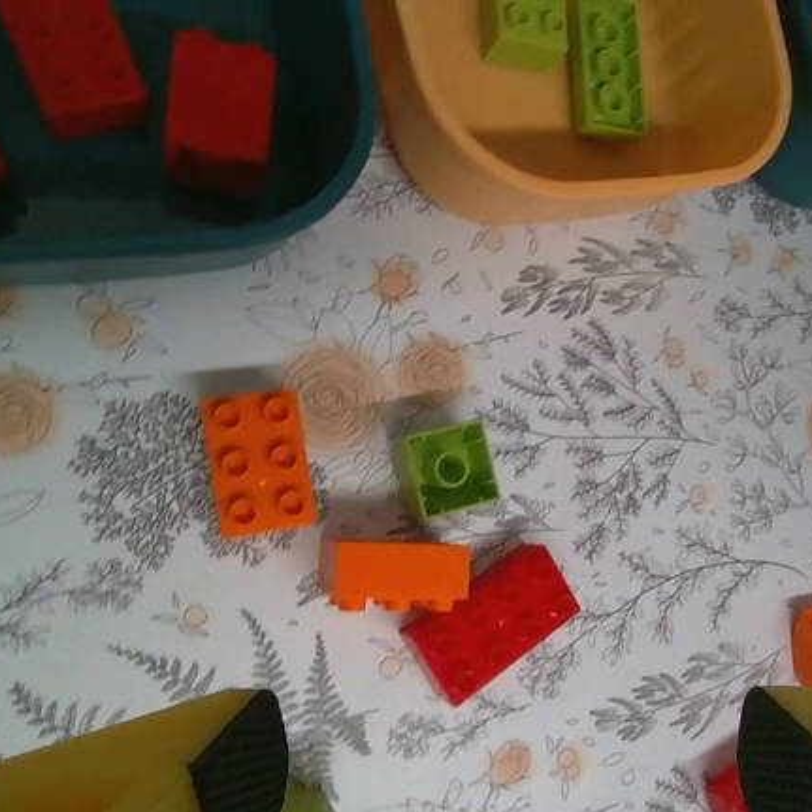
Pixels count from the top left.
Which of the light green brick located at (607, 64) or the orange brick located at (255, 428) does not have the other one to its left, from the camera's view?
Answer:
the orange brick
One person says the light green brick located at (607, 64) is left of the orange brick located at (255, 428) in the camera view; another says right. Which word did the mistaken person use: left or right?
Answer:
left
